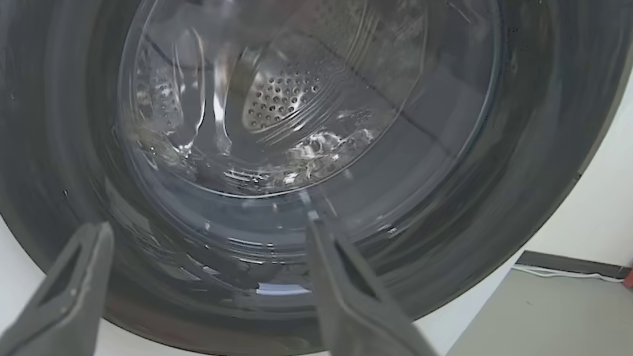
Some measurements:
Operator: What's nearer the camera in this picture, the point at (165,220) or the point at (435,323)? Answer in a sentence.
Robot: It looks like the point at (165,220) is nearer.
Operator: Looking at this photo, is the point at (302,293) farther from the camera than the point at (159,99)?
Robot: Yes.
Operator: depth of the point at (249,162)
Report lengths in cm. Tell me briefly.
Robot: Maybe 44.1 centimeters.
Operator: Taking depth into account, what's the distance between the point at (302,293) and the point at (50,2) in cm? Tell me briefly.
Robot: About 32.3 centimeters apart.
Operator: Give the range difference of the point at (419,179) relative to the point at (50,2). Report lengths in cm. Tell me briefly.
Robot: Close to 20.2 centimeters.
